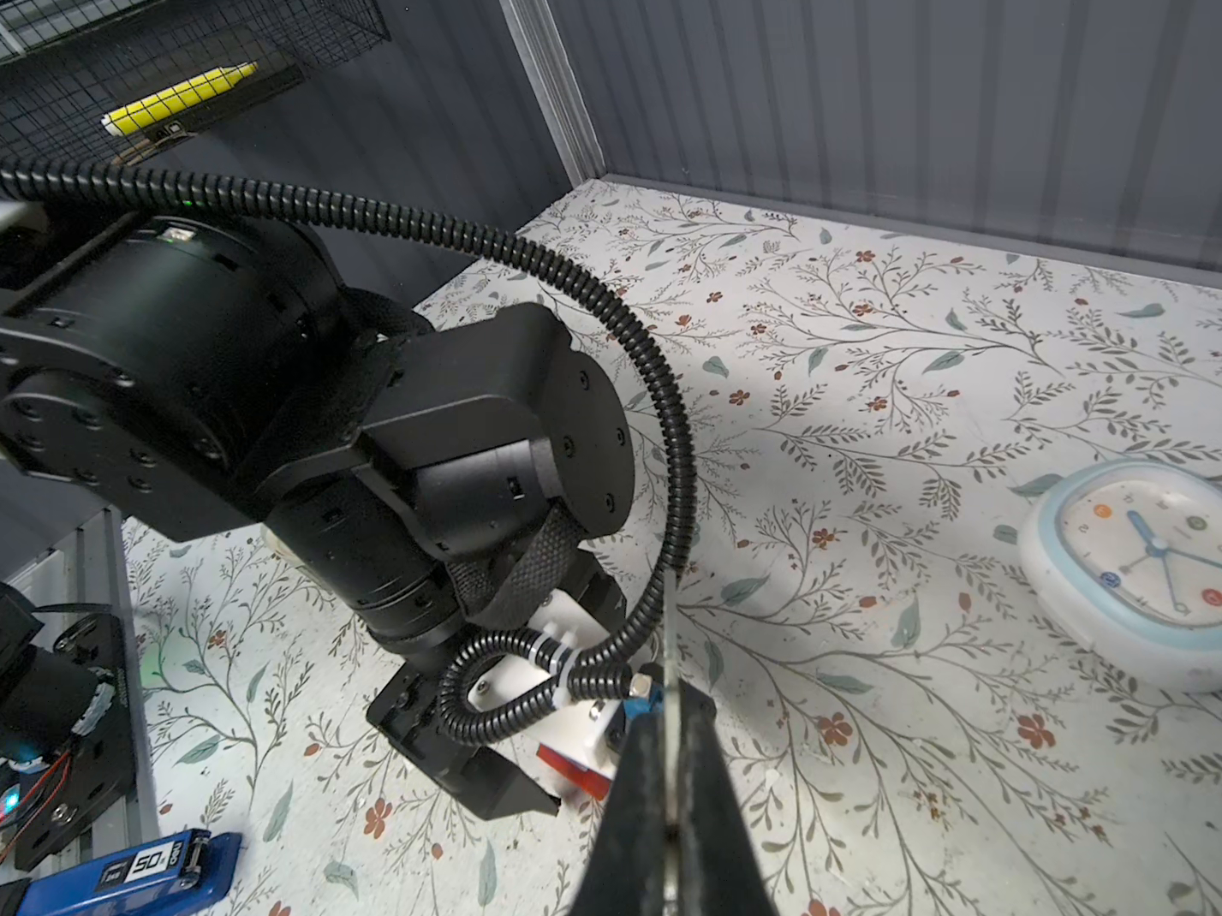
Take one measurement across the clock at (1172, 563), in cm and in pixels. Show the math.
Real size ~ 10.1 cm
Edge pixels: (1115, 664), (1217, 487)
Size in pixels = sqrt((1217 - 1115)**2 + (664 - 487)**2) = 204 px
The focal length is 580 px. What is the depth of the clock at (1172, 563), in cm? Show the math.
Distance = focal length * real size / size in pixels = 580 * 10.1 / 204 = 28.7 cm
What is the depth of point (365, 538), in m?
0.19
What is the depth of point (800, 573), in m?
0.35
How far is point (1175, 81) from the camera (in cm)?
38.6
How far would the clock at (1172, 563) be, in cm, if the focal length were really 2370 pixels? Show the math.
Distance = focal length * real size / size in pixels = 2370 * 10.1 / 204 = 117.3 cm
